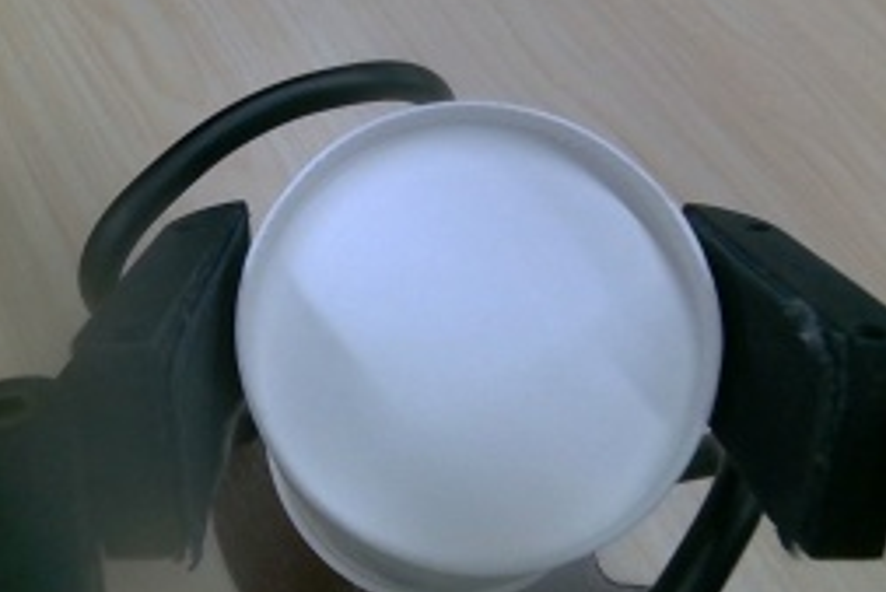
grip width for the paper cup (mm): 51
